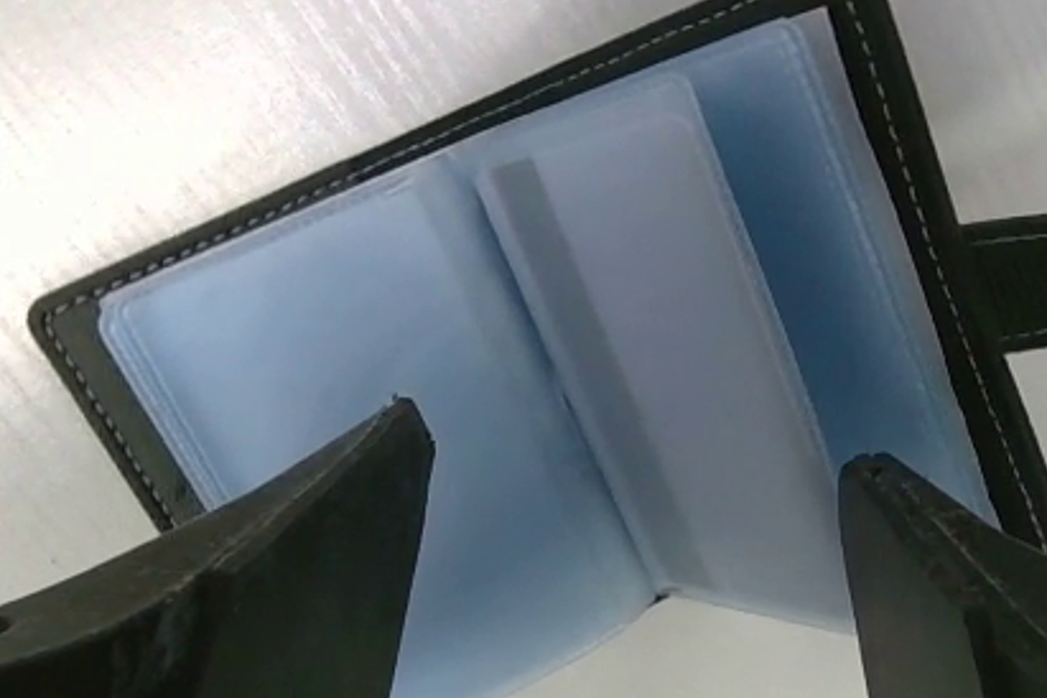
> Report the longest visible dimension of the pale leaf located at <638, 340>.
1) 9.2 cm
2) 12.9 cm
1
> Let me check the distance from the pale leaf located at <638, 340> to the pocket leaves located at <284, 340>.
1) 1.8 cm
2) 1.0 cm
3) 5.8 cm
4) 3.2 cm
3
> I want to know how far the pocket leaves located at <284, 340> is from the camera.
1) 16.4 cm
2) 27.2 cm
3) 45.2 cm
1
